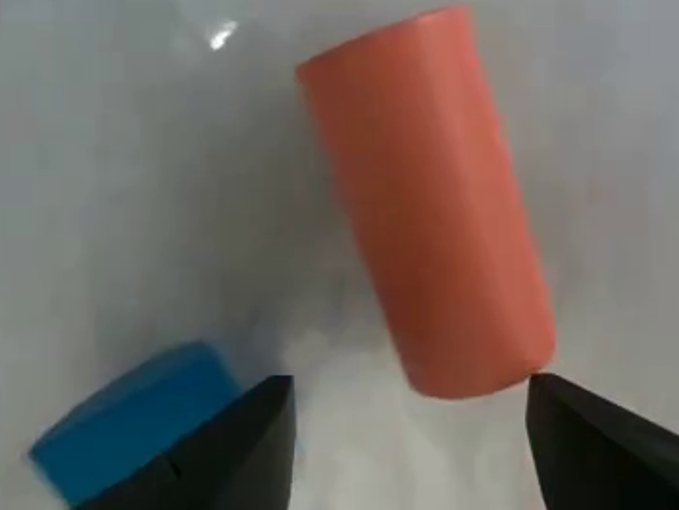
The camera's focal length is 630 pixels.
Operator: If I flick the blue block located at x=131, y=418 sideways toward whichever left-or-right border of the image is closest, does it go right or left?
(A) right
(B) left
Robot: B
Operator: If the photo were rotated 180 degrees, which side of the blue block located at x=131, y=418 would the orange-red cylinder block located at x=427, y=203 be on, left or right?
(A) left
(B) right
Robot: A
